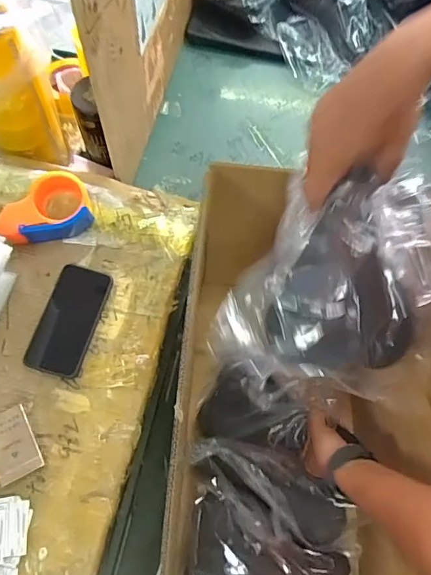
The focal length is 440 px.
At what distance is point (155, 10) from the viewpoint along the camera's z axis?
768 millimetres

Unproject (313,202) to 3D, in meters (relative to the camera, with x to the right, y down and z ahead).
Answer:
(0.099, -0.085, 0.457)

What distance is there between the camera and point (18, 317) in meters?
0.652

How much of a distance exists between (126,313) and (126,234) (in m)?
0.130

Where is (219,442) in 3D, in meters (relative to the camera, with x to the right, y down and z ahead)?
(0.006, 0.246, 0.691)

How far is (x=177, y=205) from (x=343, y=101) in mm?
364

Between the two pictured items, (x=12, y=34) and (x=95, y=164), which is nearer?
(x=12, y=34)

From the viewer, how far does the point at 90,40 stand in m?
0.542

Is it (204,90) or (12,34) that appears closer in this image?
(12,34)

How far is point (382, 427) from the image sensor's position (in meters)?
0.629

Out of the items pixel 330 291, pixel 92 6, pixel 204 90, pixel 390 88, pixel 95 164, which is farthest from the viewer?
pixel 204 90

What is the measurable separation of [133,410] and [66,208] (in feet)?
1.138

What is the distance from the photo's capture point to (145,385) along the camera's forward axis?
1.988 ft

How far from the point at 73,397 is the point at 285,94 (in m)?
0.753

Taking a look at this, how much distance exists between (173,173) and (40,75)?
280 millimetres

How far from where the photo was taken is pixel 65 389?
608 millimetres

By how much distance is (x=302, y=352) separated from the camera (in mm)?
453

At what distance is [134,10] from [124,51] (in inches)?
2.21

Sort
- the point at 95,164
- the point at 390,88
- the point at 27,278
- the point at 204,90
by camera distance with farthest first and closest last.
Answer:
the point at 204,90
the point at 95,164
the point at 27,278
the point at 390,88

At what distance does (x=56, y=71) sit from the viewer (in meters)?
0.912

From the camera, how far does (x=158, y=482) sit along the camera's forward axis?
128.9 centimetres

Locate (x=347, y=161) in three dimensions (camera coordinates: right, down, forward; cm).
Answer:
(12.3, -11.7, 42.4)
